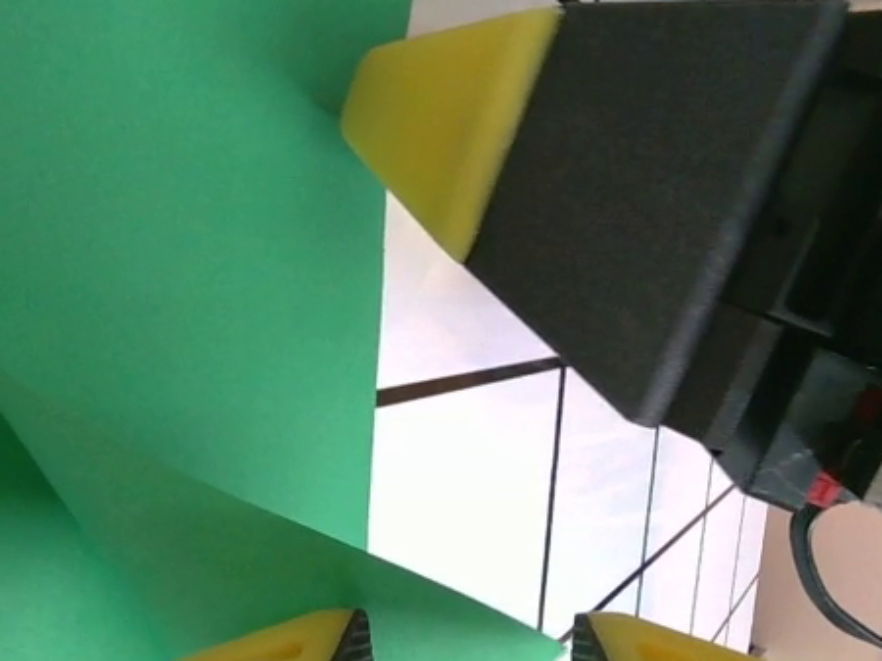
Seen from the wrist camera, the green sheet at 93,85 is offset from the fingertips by 5 cm to the left.
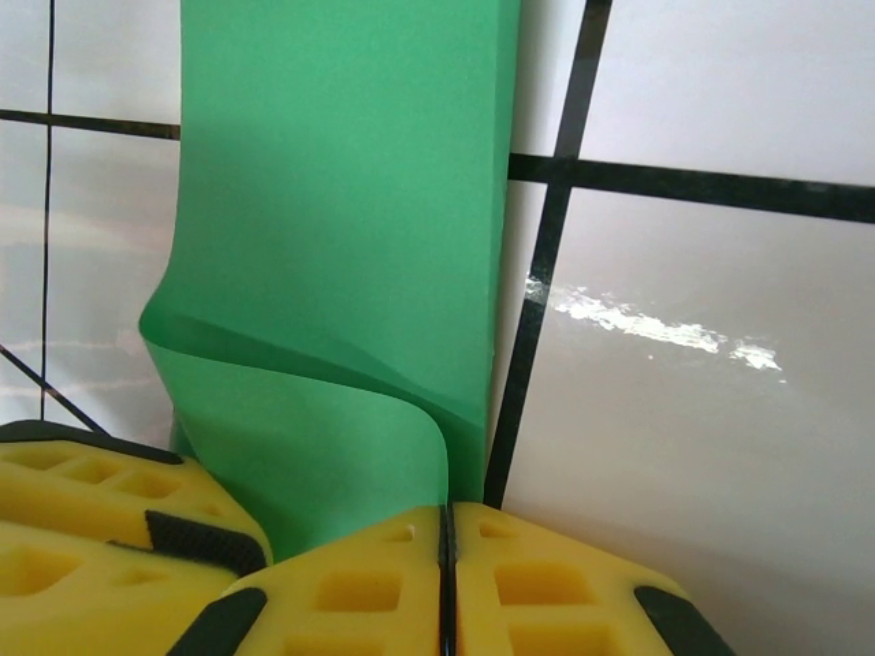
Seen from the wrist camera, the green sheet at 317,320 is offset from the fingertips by 3 cm to the left.
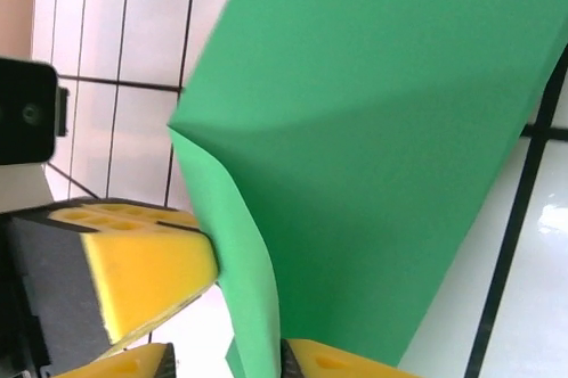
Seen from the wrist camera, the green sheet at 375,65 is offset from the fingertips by 4 cm to the right.
